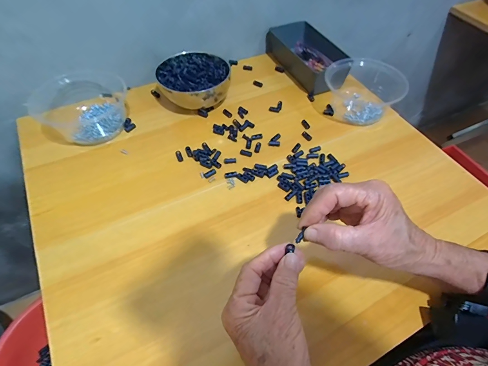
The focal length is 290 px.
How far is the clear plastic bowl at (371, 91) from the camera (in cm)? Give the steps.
Edge pixels: (325, 83), (408, 83)
Physical span: about 15.1 cm
Span in the image = 408 - 325 = 83 px
Distance = focal length * physical span / span in the image = 290 * 15.1 / 83 = 52.8 cm
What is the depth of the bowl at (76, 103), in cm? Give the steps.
Edge pixels: (27, 107), (126, 107)
Physical span: about 16.2 cm
Span in the image = 126 - 27 = 99 px
Distance = focal length * physical span / span in the image = 290 * 16.2 / 99 = 47.5 cm
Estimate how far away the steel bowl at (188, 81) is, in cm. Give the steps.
Edge pixels: (156, 81), (230, 81)
Physical span: about 13.2 cm
Span in the image = 230 - 156 = 74 px
Distance = focal length * physical span / span in the image = 290 * 13.2 / 74 = 51.7 cm
